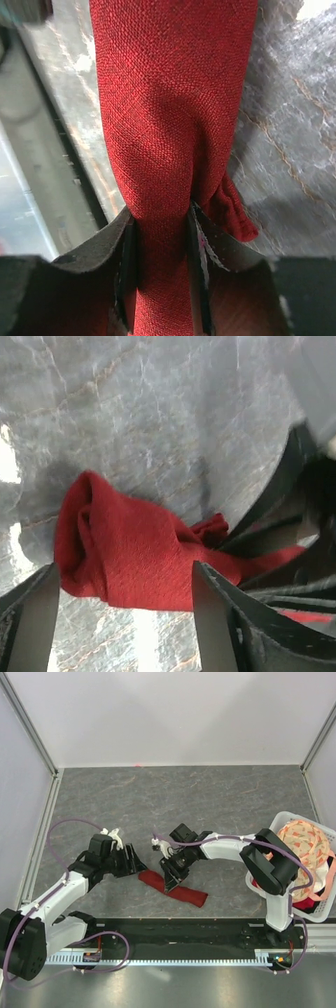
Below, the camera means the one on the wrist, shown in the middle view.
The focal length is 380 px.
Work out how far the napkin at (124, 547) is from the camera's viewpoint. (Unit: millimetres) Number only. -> 171
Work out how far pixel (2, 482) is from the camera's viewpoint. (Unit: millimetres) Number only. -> 165
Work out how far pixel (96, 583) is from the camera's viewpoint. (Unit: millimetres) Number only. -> 169
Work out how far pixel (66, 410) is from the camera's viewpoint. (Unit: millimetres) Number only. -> 179
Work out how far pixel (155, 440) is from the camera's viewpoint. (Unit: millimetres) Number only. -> 220
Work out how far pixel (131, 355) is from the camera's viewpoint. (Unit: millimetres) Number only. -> 198
